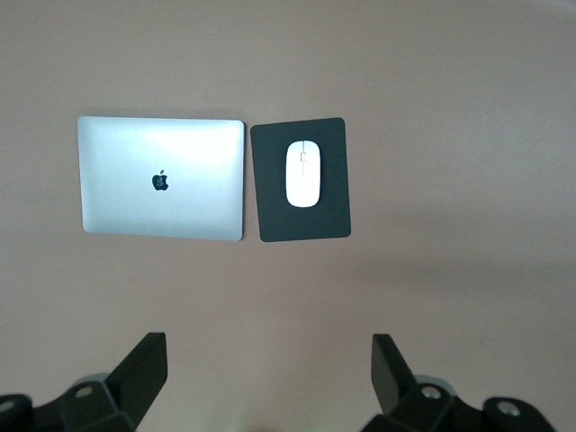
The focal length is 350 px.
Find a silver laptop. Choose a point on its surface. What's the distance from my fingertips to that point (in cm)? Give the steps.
Where the fingertips would meet: pixel (268, 351), depth ≈ 16.4 cm
Silver laptop: pixel (165, 177), depth ≈ 62.7 cm
Ahead = object depth - fingertip depth = 62.7 - 16.4 = 46.3 cm
Right of the fingertips ≈ -21.6 cm
Down from the fingertips ≈ -13.8 cm
Distance = √(ahead² + right² + down²) = √(46.3² + (-21.6)² + (-13.8)²) = 52.9 cm
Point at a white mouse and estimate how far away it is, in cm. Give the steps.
Location: (302, 155)
Opposite edges: (302, 140), (302, 207)
Size in the image = 207 - 140 = 67 px
Physical size ≈ 11.4 cm
Depth = focal length × physical size / size in the image = 350 × 11.4 / 67 = 59.6 cm
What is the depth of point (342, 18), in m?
0.57
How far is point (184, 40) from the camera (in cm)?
59.6
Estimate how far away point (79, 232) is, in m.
0.66
